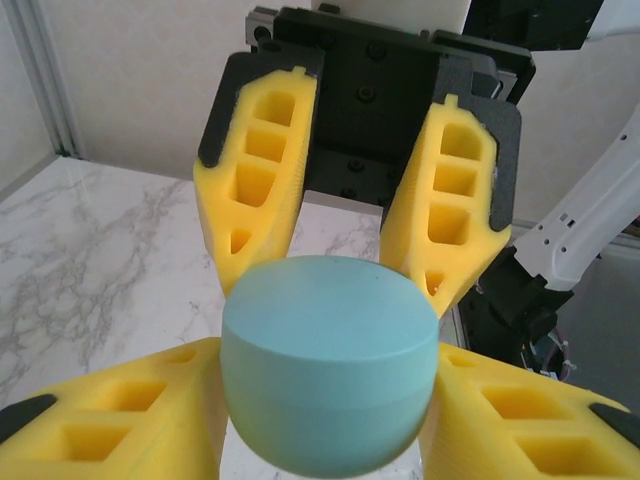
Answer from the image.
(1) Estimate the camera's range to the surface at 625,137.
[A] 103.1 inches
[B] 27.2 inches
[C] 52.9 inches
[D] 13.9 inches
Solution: [D]
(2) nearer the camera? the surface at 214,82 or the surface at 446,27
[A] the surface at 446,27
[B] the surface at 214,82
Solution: [A]
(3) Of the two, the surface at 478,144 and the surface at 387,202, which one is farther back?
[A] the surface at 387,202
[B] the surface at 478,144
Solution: [A]
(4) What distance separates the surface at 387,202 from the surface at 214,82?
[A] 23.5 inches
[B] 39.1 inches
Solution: [A]
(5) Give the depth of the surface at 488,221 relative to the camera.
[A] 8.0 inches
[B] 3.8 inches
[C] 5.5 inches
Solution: [B]
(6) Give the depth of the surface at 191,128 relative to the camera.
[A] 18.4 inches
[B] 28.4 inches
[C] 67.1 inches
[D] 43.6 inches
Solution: [B]
